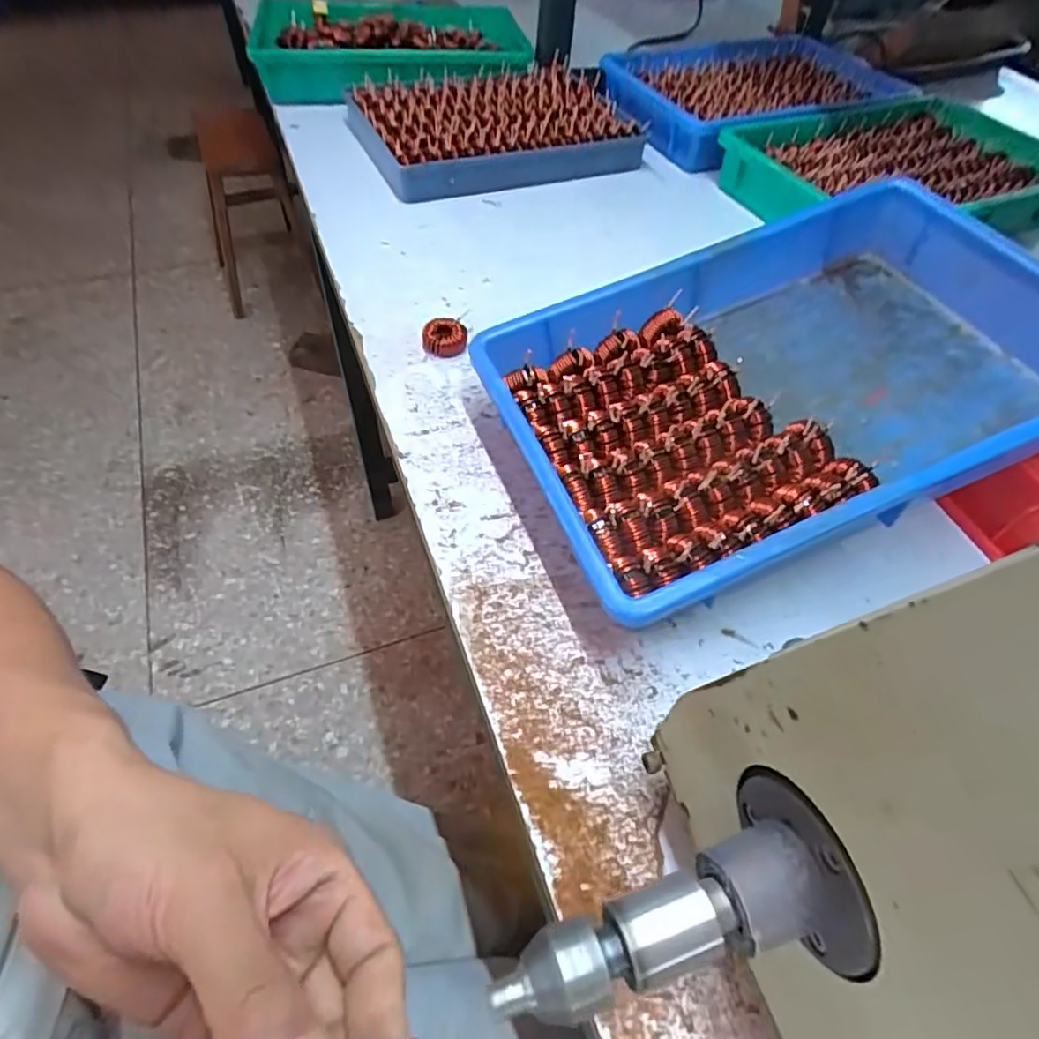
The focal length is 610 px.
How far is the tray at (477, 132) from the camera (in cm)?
78.1
